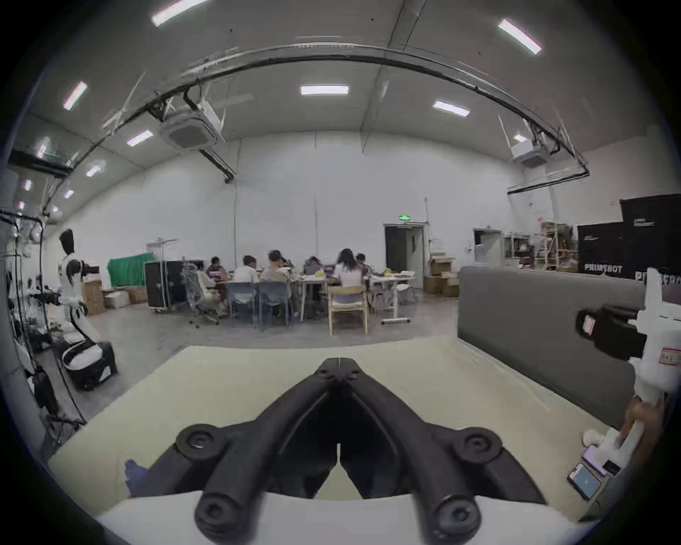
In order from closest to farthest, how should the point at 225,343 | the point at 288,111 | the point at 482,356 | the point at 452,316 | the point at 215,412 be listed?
the point at 215,412 < the point at 482,356 < the point at 225,343 < the point at 452,316 < the point at 288,111

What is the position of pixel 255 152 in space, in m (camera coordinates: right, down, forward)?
(-2.845, -4.024, 5.581)

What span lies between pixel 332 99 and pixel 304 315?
5681 millimetres

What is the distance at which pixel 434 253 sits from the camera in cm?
637.4

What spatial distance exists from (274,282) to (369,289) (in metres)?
1.78

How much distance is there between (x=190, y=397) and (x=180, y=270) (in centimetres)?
521.6

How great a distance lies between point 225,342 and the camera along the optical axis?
247.1 centimetres

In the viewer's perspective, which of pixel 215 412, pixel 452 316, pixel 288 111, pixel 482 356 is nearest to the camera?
pixel 215 412

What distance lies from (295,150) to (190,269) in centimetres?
495.9

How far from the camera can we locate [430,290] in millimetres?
5837

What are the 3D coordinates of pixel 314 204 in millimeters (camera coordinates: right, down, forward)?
(-793, -2103, 5879)

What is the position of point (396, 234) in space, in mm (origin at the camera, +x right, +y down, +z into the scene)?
(1954, -1365, 6812)

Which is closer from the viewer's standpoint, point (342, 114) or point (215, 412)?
point (215, 412)

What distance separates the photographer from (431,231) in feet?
20.73

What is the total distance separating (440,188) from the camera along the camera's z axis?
6.27 meters

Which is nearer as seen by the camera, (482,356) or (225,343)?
(482,356)

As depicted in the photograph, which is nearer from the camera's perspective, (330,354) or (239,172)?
(330,354)

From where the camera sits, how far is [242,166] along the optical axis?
5.57m

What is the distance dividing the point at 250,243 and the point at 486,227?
8.69 m

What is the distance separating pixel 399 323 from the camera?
325.5cm

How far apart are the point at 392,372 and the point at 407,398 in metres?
0.22

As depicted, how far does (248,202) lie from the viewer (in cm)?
566.6

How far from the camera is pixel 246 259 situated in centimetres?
335.7
